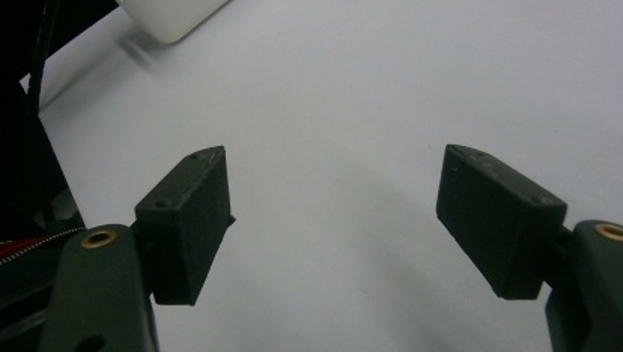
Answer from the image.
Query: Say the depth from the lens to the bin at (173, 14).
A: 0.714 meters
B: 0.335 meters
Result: B
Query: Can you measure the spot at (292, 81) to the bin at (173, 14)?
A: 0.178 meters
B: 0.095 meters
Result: A
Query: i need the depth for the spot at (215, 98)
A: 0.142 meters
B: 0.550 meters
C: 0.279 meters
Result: C
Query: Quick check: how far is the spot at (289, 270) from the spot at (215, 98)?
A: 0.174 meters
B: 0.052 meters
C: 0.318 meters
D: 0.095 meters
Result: A
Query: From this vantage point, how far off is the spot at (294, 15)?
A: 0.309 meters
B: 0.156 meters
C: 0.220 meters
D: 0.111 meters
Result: A
